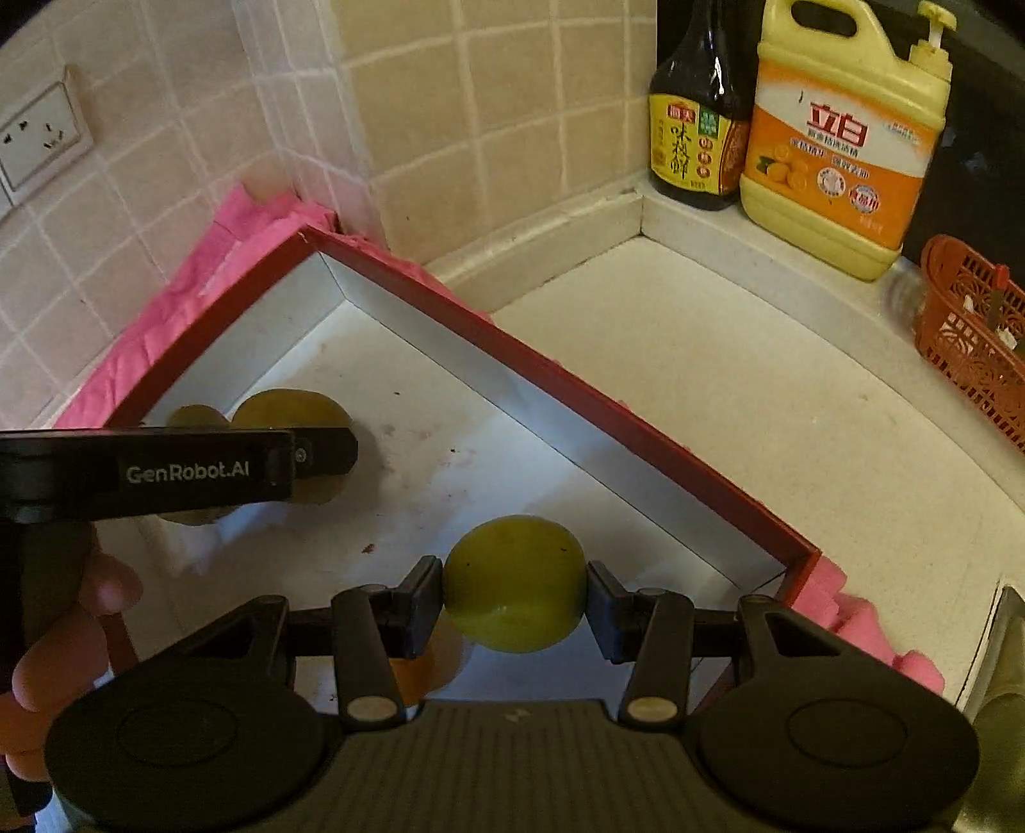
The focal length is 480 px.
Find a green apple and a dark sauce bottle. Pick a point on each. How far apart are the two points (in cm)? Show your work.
Green apple: pixel (517, 571), depth ≈ 12.2 cm
Dark sauce bottle: pixel (699, 93), depth ≈ 27.1 cm
Difference across the image ≈ 33.6 cm
Depth difference = 27.1 - 12.2 = 14.9 cm
Total distance = sqrt(difference across the image^2 + depth difference^2) = sqrt(33.6^2 + 14.9^2) = 36.8 cm
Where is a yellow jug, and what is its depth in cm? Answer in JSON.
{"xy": [849, 120], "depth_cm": 20.5}
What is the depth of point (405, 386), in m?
0.257
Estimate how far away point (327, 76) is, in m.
0.190
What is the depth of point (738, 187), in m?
0.338
